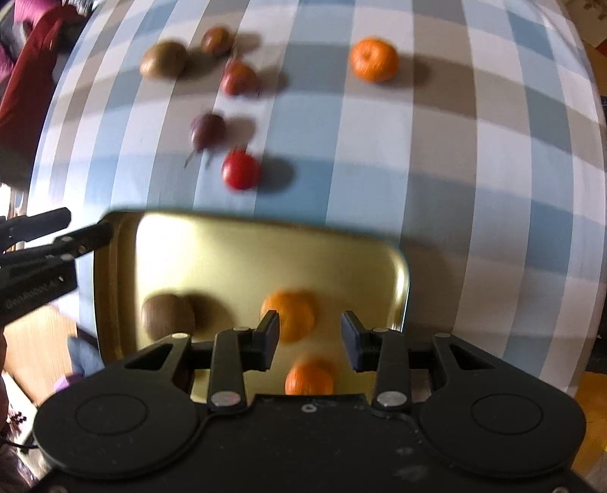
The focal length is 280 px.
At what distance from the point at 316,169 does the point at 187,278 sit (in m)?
0.162

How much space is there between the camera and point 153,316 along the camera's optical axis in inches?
8.72

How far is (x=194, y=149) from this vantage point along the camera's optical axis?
239mm

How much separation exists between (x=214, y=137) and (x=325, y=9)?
0.193 meters

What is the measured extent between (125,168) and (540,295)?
0.474 metres

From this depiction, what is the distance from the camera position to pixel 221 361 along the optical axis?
2.85 inches

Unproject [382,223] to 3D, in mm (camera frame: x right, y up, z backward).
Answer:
(60, 22, -233)

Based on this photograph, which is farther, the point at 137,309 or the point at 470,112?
the point at 137,309

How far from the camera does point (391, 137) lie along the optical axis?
22.7 centimetres

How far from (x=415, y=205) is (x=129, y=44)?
1.473 ft

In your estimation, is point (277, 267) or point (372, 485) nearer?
point (372, 485)

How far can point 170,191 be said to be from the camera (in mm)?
263

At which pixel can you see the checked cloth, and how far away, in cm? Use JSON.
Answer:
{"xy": [474, 170], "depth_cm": 21.6}

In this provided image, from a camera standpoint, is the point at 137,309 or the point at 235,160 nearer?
the point at 235,160

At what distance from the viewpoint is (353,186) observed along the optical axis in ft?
0.770

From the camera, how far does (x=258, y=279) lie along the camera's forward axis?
250mm

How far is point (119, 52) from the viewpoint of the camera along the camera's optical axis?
0.899 ft

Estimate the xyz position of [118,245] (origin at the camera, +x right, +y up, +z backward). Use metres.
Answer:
(-0.221, 0.005, -0.270)

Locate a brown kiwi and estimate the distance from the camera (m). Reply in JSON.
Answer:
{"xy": [167, 316], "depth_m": 0.223}

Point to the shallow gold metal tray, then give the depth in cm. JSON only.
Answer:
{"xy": [402, 288], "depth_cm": 21.3}
